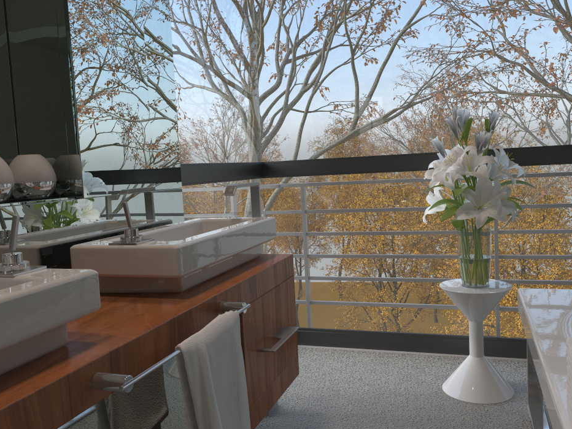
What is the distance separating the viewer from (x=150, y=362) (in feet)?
3.87

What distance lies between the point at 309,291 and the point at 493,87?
11247 millimetres

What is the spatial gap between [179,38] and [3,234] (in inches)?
131

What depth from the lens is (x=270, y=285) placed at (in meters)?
1.88

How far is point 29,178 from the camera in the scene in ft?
5.04

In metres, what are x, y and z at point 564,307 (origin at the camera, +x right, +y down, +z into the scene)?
(0.98, 0.33, 1.90)

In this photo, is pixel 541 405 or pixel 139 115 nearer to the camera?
pixel 139 115

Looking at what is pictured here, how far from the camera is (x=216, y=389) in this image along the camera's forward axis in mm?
1277

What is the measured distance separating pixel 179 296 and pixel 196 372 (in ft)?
1.12

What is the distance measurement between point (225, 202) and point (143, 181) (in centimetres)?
3826

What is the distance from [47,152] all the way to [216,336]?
0.84 meters

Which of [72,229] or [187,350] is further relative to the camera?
[72,229]

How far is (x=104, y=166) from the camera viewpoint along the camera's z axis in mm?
1746

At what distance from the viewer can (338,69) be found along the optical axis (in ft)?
17.3

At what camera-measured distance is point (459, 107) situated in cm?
233

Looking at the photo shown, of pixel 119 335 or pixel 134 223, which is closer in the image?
pixel 119 335

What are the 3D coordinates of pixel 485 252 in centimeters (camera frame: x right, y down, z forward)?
(86, 16, 234)

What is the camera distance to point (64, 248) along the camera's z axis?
5.23ft

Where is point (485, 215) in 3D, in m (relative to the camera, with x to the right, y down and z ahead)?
(0.80, 0.00, 2.20)

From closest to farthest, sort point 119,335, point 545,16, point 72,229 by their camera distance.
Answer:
1. point 119,335
2. point 72,229
3. point 545,16

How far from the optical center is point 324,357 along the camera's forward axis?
2.97 meters

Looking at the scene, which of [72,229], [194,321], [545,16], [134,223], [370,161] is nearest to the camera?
[194,321]

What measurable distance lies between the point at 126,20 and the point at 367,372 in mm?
1944
